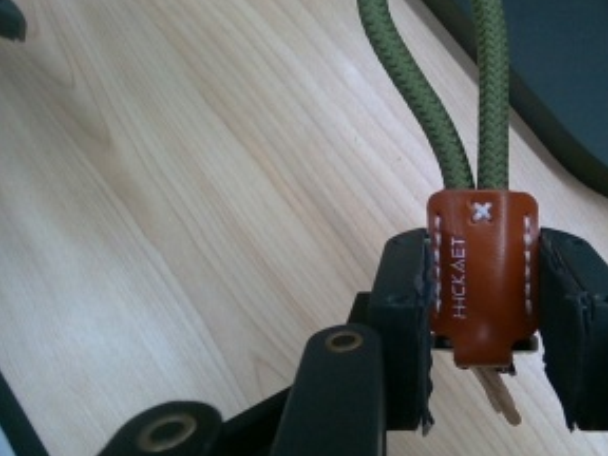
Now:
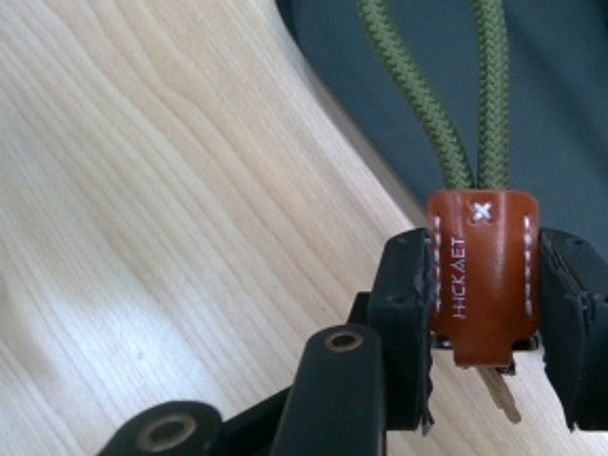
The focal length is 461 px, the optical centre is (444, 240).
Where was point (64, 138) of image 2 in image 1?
[167, 12]
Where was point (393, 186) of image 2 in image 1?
[463, 59]
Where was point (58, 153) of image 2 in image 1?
[161, 24]
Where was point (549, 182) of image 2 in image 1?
[602, 58]
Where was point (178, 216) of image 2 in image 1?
[269, 79]
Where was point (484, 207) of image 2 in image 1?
moved
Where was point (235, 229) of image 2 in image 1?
[320, 90]
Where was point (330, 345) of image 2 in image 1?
on the gripper
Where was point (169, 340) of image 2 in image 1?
[258, 184]
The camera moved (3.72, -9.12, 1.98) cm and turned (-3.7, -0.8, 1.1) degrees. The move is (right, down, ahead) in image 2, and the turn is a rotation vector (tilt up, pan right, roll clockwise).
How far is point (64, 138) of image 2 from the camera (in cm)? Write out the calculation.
In image 1: (167, 12)
Lens distortion: small
Corrected for the turn = (167, 12) rotated by (3.7, 0.8, -1.1) degrees = (162, -19)
Parallax in y = -19 - 138 = -157 px
Pixels from centre = -19 - 240 = -259 px
Depth = (focal length * move down - pixels from centre * move ahead) / parallax = (461 * (-9.12) - (-259) * 1.98) / (-157) = (-4204.32 - (-512.82)) / (-157) = -3691.5 / (-157) = 23.5 cm
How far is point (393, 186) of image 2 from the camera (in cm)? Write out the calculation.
In image 1: (463, 59)
Lens distortion: small
Corrected for the turn = (463, 59) rotated by (3.7, 0.8, -1.1) degrees = (466, 23)
Parallax in y = 23 - 186 = -163 px
Pixels from centre = 23 - 240 = -217 px
Depth = (focal length * move down - pixels from centre * move ahead) / parallax = (461 * (-9.12) - (-217) * 1.98) / (-163) = (-4204.32 - (-429.66)) / (-163) = -3774.66 / (-163) = 23.2 cm
